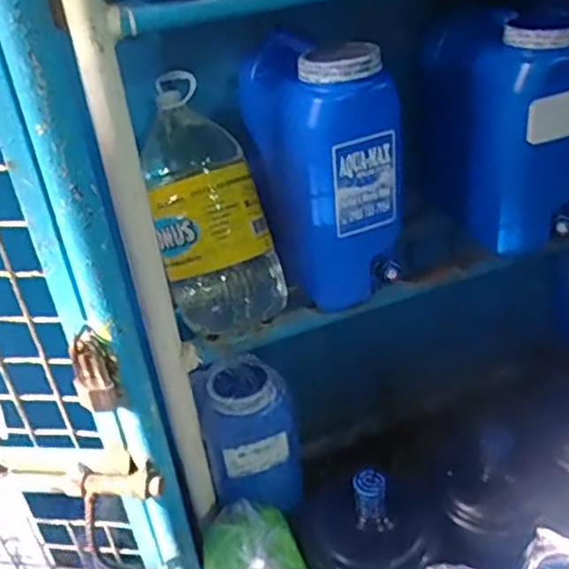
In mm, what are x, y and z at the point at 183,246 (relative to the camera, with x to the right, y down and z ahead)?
(-169, -64, 1116)

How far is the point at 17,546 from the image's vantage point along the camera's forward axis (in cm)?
90.9

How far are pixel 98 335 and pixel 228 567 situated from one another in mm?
707

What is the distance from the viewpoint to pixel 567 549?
1.138m

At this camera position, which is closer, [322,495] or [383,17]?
[383,17]

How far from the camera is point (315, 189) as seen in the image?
3.395ft

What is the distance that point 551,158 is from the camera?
117.2 centimetres

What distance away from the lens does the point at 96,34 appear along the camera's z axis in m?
0.833

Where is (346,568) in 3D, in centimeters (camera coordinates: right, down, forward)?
(11.2, 51.2, 121.6)

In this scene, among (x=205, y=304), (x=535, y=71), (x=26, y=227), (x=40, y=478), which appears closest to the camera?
(x=26, y=227)

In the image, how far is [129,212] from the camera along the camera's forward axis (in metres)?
0.977

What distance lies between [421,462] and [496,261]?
823 millimetres

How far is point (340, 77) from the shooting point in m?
0.941

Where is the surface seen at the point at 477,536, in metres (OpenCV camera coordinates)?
(0.370, 0.484, 1.296)

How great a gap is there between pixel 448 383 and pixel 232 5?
1.276m

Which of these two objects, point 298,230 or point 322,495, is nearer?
point 298,230

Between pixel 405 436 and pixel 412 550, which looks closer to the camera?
pixel 412 550

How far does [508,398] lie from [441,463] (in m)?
0.266

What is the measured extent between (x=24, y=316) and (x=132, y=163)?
332 mm

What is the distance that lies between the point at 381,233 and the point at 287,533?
596mm

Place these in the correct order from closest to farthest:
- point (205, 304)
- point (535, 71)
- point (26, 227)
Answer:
1. point (26, 227)
2. point (535, 71)
3. point (205, 304)

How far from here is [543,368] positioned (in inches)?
65.29

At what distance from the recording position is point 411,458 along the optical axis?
186.5cm
